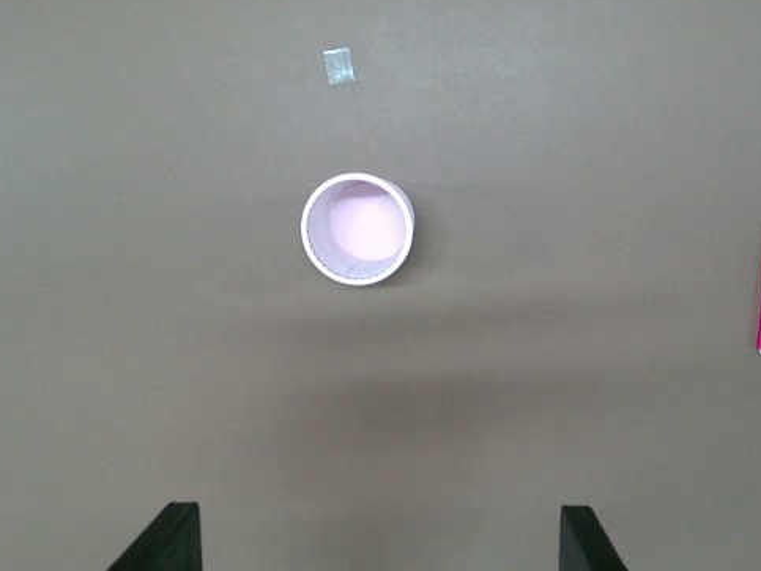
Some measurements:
**Describe the move, relative to the hand, that would put the fingertips at the pink cup located at (358, 229). Answer in centimeters.**
5.0 to the left, 8.0 up, 43.1 forward

